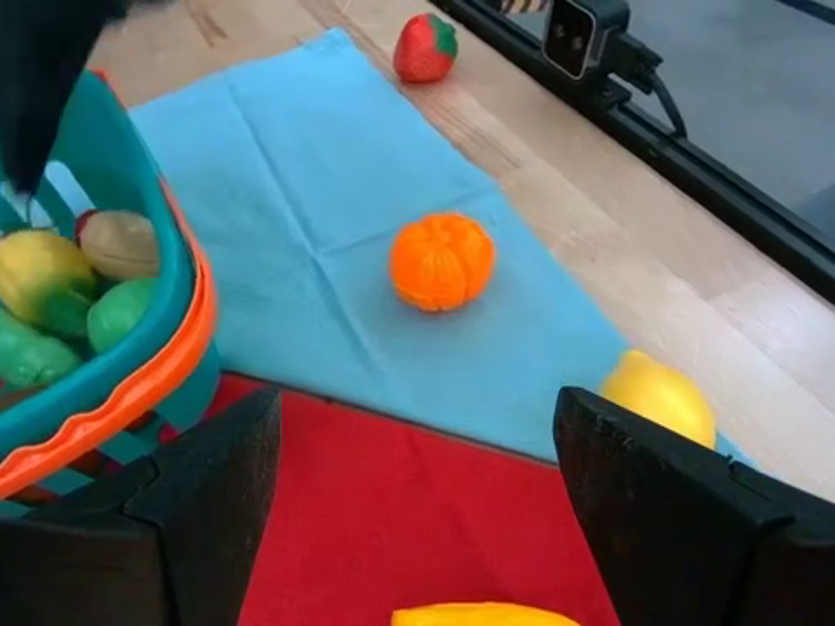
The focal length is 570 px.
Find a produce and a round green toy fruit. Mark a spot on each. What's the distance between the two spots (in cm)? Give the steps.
Produce: pixel (30, 359), depth ≈ 27.6 cm
Round green toy fruit: pixel (115, 313), depth ≈ 26.0 cm
Offset in the image plane ≈ 5.5 cm
Depth offset = 27.6 - 26.0 = 1.6 cm
Distance = √(offset in the image plane² + depth offset²) = √(5.5² + 1.6²) = 5.7 cm
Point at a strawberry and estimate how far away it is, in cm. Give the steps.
Pixel: (425, 53)
Opposite edges: (395, 48), (456, 48)
Size in pixels = 456 - 395 = 61 px
Actual size ≈ 4.3 cm
Depth = focal length × actual size / size in pixels = 570 × 4.3 / 61 = 40.2 cm
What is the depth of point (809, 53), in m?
1.70
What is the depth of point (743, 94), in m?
1.63
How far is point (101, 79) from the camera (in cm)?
29.1
